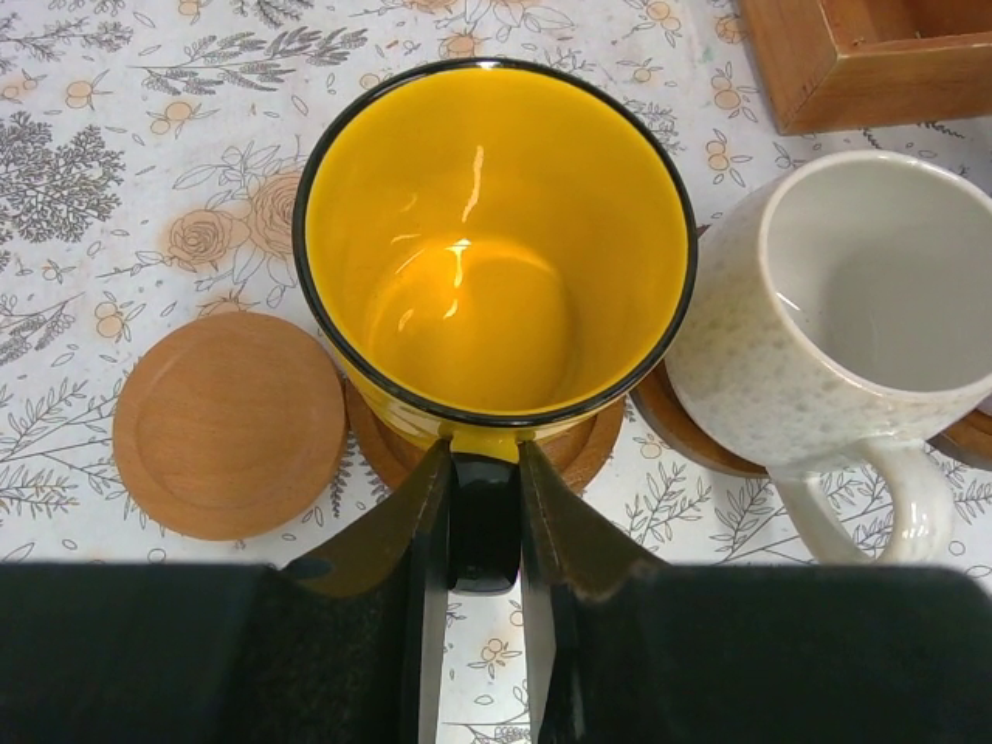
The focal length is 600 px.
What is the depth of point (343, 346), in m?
0.122
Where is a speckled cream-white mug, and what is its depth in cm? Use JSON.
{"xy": [876, 337], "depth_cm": 20.8}
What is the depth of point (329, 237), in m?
0.138
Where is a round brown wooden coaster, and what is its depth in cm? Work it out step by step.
Position in the image: (228, 419)
Endpoints: (113, 426), (346, 426)
Size in pixels = 346 - 113 = 233 px
True size ≈ 8.9 cm
Distance = focal length * true size / size in pixels = 600 * 8.9 / 233 = 22.9 cm
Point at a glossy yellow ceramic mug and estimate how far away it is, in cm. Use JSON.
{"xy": [493, 228], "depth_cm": 18.4}
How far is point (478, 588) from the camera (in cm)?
12.9
